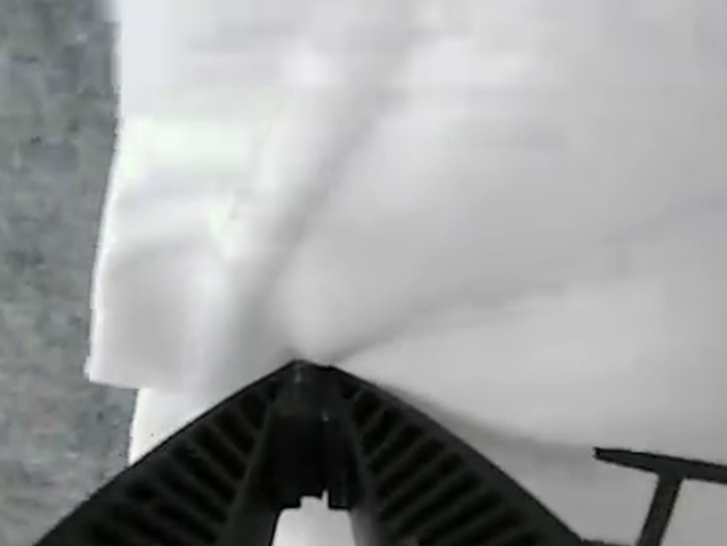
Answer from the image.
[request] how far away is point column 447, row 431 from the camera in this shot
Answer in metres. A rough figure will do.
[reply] 0.11 m
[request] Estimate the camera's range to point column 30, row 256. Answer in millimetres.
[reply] 97 mm
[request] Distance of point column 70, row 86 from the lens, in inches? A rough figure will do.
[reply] 3 in
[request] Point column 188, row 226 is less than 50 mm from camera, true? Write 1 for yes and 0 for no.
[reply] 0
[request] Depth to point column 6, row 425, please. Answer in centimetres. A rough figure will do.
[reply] 11 cm
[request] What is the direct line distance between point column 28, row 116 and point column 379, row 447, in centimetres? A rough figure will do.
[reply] 5 cm
